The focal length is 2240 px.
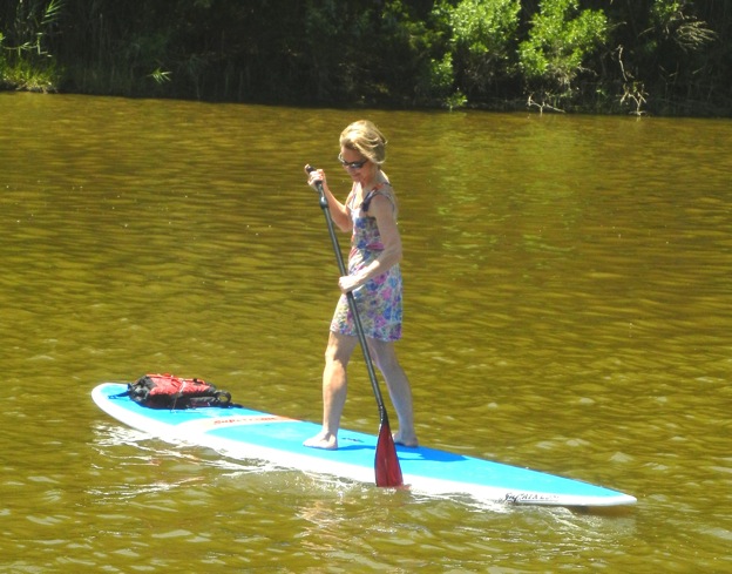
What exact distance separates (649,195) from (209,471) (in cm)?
1807

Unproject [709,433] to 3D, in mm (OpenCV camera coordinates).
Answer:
(1849, 790, 12086)

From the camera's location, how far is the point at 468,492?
33.3 ft

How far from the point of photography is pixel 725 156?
120 feet

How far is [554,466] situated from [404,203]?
47.4 feet

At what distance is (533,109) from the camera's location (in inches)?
2029

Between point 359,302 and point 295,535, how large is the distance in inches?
66.3

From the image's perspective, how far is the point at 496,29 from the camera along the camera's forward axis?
50.1m

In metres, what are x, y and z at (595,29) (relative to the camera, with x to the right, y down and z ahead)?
(5.23, -5.85, 51.11)

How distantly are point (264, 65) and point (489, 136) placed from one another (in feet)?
41.2

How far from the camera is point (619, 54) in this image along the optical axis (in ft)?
173

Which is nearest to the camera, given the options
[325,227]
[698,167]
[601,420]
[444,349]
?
[601,420]

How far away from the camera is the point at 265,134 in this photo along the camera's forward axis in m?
36.8

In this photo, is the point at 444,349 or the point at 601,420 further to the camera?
the point at 444,349

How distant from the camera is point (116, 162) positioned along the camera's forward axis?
94.3 feet

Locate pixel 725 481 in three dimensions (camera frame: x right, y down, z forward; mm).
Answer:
(1742, 944, 10868)

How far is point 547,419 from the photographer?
40.7 feet

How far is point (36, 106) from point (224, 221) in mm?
18724

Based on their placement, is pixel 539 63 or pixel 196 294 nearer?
pixel 196 294

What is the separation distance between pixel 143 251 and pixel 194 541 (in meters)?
10.1

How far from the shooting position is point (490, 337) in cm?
1523

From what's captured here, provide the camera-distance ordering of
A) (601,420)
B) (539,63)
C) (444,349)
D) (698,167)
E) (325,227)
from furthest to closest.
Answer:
(539,63) → (698,167) → (325,227) → (444,349) → (601,420)

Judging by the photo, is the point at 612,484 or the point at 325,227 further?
the point at 325,227
